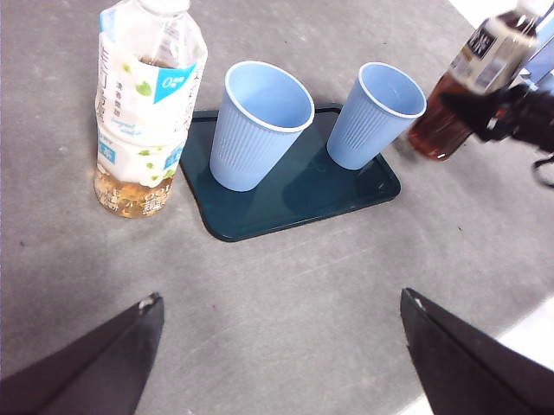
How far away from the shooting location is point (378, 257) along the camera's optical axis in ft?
1.434

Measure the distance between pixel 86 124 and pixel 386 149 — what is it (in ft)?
1.231

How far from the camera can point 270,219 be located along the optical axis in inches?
15.74

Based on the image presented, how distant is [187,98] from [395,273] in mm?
294

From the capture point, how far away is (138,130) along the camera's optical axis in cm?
25.8

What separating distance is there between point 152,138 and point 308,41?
437 millimetres

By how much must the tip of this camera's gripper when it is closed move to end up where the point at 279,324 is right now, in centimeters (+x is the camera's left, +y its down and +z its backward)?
(0.5, 7.4, -22.5)

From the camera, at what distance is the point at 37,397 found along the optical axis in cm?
7.1

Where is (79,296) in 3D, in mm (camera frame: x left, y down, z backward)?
(154, 67, -298)

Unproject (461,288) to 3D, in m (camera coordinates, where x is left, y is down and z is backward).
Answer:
(-0.208, 0.094, -0.461)

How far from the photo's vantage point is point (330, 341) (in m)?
0.358

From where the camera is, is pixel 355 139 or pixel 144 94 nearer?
pixel 144 94

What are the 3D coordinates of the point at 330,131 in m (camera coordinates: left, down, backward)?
(-0.062, -0.101, -0.517)

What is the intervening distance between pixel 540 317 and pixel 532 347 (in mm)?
52

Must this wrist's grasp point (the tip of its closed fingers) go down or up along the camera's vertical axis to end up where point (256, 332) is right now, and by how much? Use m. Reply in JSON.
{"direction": "down", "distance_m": 0.077}

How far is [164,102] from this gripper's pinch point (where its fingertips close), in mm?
170

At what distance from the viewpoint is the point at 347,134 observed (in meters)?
0.451

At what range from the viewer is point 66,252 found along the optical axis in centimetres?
31.2

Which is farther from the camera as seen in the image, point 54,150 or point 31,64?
point 31,64

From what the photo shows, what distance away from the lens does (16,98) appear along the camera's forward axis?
36.8 cm

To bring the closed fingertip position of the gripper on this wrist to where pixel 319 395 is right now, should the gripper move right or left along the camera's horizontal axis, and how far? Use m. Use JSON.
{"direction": "right", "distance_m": 0.029}

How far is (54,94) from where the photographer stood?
38.7 centimetres

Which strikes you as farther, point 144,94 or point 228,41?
point 228,41

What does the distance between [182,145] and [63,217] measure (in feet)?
0.397

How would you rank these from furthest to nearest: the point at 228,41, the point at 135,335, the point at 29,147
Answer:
the point at 228,41 → the point at 29,147 → the point at 135,335

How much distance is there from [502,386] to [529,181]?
27.26 inches

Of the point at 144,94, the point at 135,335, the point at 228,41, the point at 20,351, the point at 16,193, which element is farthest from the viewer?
the point at 228,41
